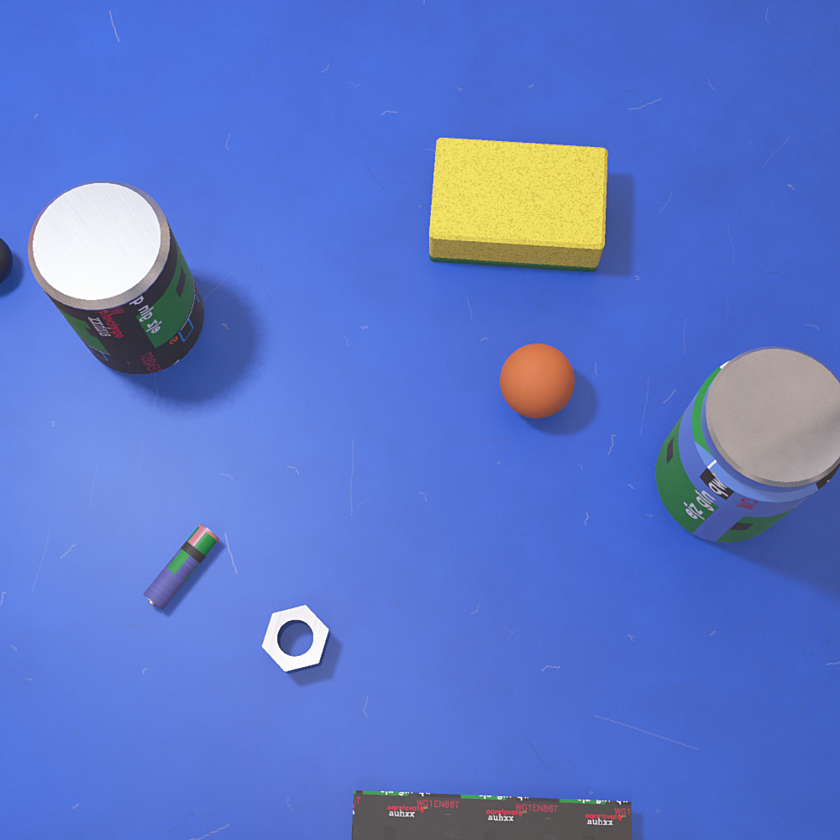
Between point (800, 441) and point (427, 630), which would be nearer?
point (800, 441)

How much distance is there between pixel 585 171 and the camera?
2.373ft

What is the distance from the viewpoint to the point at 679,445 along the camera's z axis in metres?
0.633

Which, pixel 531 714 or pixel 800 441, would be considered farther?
pixel 531 714

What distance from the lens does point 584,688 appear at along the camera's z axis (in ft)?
2.202

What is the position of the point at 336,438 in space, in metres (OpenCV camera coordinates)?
(-0.049, 0.011, 0.714)

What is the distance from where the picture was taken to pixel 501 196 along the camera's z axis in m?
0.719

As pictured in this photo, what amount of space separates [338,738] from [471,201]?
316 mm

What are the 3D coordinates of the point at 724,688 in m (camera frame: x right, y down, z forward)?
(0.167, 0.147, 0.671)

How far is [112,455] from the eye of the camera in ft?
2.335

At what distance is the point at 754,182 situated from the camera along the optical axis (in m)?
0.760

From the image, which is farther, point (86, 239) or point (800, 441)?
point (86, 239)

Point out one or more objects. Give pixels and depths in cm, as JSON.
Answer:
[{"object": "nut", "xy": [281, 625], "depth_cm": 66.5}, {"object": "battery", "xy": [181, 567], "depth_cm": 67.8}]

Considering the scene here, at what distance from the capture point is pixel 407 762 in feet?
2.166

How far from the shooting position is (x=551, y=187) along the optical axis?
720mm

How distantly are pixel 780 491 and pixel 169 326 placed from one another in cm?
33.7

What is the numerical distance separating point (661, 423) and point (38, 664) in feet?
1.245

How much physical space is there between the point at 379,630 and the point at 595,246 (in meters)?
0.253
